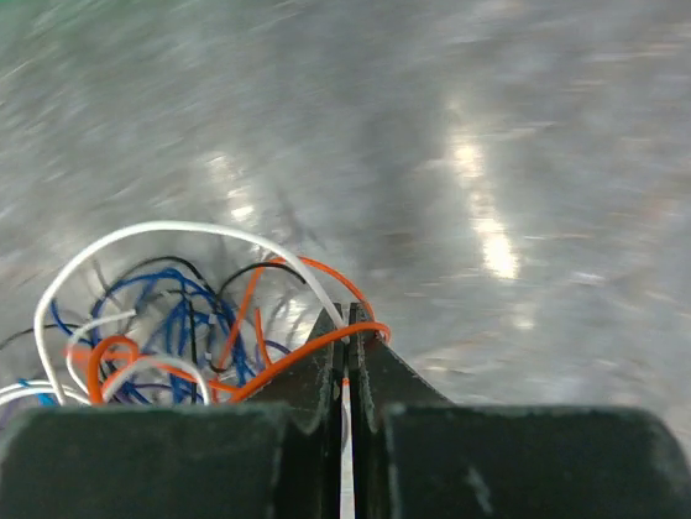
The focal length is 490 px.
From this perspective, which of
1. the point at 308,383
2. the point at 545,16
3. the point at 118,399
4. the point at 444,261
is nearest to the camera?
the point at 308,383

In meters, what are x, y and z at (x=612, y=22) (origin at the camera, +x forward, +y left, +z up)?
(0.140, -0.079, 0.070)

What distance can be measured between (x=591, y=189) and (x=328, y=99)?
9.1cm

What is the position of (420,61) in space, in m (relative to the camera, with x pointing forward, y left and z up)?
(0.149, -0.023, 0.061)

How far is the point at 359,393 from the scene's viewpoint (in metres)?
0.084

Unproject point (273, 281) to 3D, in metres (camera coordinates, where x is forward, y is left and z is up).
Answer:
(0.180, 0.026, -0.008)

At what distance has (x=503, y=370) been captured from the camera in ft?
0.603

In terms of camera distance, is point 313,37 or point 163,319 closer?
point 313,37

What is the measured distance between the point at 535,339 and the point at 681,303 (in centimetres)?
5.1

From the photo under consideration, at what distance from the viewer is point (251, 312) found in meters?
0.185

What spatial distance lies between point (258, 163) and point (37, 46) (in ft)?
0.265

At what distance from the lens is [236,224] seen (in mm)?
173

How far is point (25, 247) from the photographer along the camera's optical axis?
18.5cm

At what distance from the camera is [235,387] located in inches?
7.64

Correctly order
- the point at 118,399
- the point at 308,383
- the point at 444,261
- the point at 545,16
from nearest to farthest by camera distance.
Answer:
the point at 308,383 < the point at 545,16 < the point at 444,261 < the point at 118,399

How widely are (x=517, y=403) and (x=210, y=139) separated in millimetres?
152

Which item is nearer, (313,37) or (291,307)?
(313,37)

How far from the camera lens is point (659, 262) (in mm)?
163

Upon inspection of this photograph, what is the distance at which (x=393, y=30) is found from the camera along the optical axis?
0.480 feet

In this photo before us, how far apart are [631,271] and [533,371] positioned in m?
0.051

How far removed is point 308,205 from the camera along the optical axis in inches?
6.63

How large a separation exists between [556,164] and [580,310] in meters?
0.054

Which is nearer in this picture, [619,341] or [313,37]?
[313,37]
